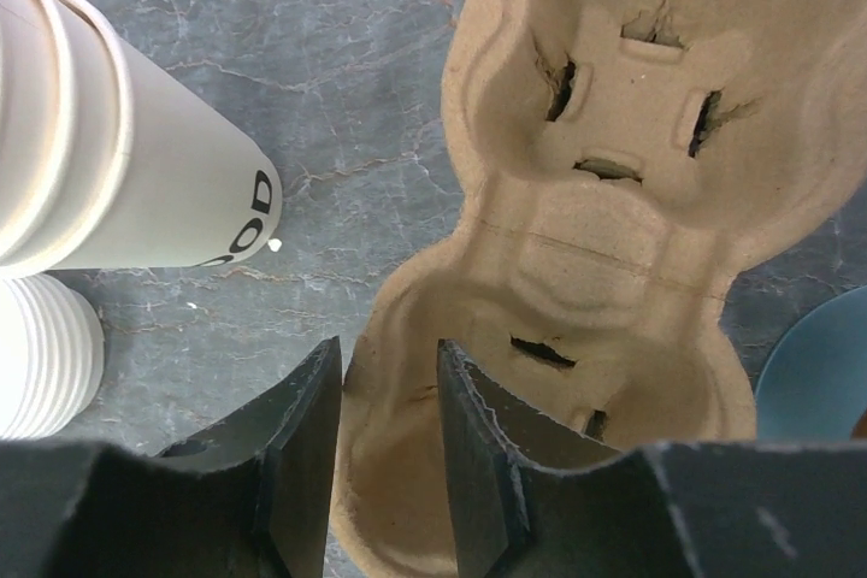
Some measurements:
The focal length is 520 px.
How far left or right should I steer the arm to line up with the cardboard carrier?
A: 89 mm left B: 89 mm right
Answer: B: 89 mm right
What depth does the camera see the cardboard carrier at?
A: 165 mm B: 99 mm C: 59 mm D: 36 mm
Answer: A: 165 mm
